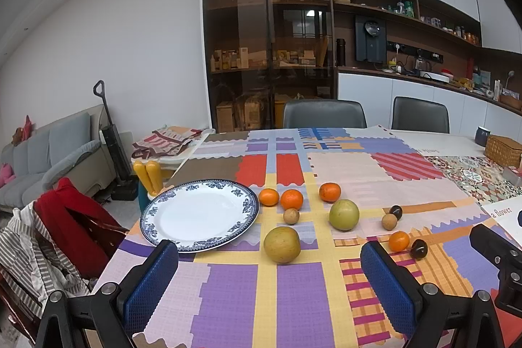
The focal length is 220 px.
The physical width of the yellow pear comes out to 5 cm.
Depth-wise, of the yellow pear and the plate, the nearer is the yellow pear.
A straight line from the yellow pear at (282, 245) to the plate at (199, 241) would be 13 cm long.
